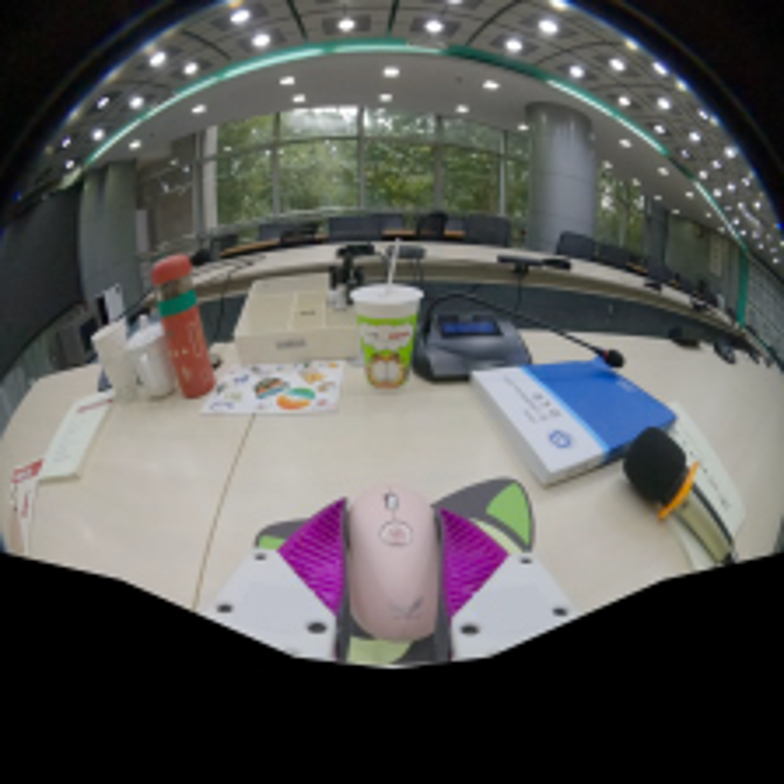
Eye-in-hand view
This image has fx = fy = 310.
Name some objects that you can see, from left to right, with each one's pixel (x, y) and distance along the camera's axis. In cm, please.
white mug: [148, 351]; 35.4 cm
red bottle: [173, 278]; 32.1 cm
beige storage box: [285, 320]; 50.5 cm
green and white cup: [386, 313]; 35.7 cm
gray and green mouse pad: [498, 509]; 26.0 cm
blue and white book: [568, 418]; 33.2 cm
black microphone: [614, 358]; 41.3 cm

